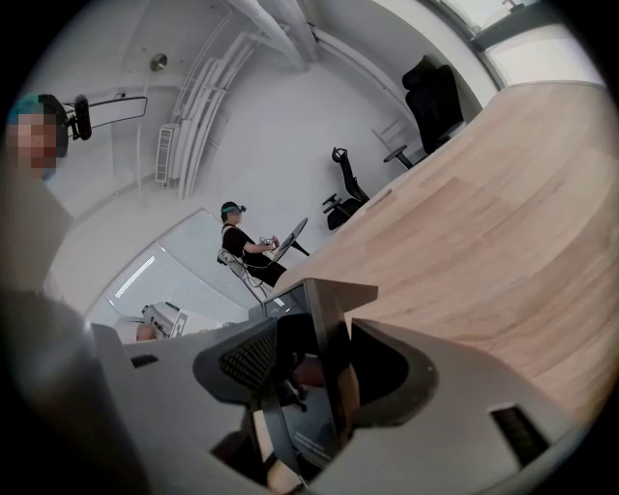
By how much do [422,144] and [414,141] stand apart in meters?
0.332

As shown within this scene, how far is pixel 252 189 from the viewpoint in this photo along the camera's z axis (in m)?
2.169

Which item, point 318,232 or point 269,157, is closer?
point 269,157

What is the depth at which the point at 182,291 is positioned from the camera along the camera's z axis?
1.550m

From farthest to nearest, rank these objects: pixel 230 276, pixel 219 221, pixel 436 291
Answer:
pixel 219 221 > pixel 230 276 > pixel 436 291

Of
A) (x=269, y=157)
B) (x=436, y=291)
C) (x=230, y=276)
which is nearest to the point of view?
(x=436, y=291)

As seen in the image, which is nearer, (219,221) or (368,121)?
(368,121)

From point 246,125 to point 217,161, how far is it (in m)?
0.812

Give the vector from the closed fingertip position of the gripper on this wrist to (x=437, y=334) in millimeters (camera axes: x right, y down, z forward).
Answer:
(136, 36, 3)

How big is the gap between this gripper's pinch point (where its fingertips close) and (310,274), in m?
0.399

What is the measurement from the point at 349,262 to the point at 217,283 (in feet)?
7.290

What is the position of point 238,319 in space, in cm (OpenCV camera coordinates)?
(-106.0, 103.0, 185.5)

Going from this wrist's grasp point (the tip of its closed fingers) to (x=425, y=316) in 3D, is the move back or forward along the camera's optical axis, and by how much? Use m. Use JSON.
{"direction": "forward", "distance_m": 0.028}

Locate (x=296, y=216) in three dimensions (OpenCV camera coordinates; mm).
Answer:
(-249, -508, 2285)

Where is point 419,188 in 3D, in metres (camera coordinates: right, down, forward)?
(0.252, -0.141, 0.285)

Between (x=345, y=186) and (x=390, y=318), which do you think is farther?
(x=345, y=186)

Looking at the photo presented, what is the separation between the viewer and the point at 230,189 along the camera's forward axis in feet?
7.372

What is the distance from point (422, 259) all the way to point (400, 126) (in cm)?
202.7

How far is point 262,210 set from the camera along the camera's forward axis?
234.7 cm

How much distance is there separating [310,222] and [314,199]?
0.382 m

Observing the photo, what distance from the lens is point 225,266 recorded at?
2139 millimetres

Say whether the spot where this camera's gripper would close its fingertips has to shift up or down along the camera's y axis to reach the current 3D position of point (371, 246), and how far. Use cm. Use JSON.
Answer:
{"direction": "up", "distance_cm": 5.7}

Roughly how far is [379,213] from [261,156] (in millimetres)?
2157

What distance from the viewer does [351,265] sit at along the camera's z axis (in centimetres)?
33.6

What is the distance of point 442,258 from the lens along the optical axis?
0.511 ft

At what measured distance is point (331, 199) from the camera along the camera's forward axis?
6.484 feet

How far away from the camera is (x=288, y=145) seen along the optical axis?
1.739 m
